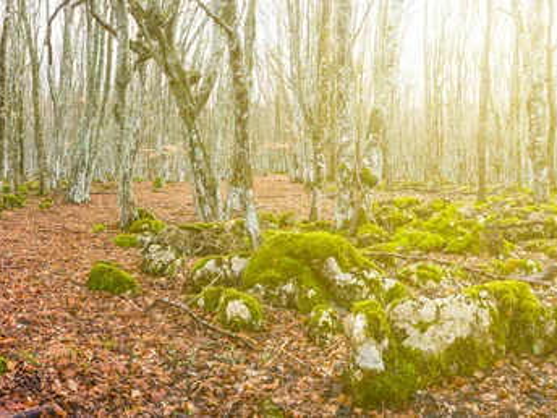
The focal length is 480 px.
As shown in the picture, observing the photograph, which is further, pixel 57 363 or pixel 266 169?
pixel 266 169

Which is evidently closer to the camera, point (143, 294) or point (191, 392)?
point (191, 392)

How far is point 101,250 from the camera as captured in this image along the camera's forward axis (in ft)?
26.7

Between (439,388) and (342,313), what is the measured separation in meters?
1.44

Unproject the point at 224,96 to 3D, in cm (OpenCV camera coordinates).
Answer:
(-192, -392, 1650)

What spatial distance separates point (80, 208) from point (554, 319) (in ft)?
41.6

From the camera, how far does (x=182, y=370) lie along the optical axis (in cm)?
411

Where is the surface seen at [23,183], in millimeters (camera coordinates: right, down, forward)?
(-12540, -1238, 21999)

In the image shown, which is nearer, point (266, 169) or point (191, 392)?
point (191, 392)

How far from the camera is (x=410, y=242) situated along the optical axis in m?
8.28

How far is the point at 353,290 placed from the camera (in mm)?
5380

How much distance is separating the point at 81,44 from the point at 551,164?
2024 centimetres

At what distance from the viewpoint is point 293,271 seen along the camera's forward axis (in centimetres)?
561

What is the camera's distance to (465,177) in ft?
99.6

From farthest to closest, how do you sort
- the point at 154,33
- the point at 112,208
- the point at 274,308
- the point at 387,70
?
the point at 112,208 > the point at 387,70 > the point at 154,33 > the point at 274,308

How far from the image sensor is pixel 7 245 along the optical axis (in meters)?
7.88

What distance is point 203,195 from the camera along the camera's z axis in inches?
323

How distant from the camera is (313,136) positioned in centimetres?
1201

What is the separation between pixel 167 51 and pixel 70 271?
368cm

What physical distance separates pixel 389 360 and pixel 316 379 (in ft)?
2.13

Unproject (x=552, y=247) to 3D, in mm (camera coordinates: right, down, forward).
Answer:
(4532, 638, 8691)

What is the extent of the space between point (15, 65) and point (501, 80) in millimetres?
24642

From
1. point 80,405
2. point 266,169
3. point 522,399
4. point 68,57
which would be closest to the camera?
point 80,405
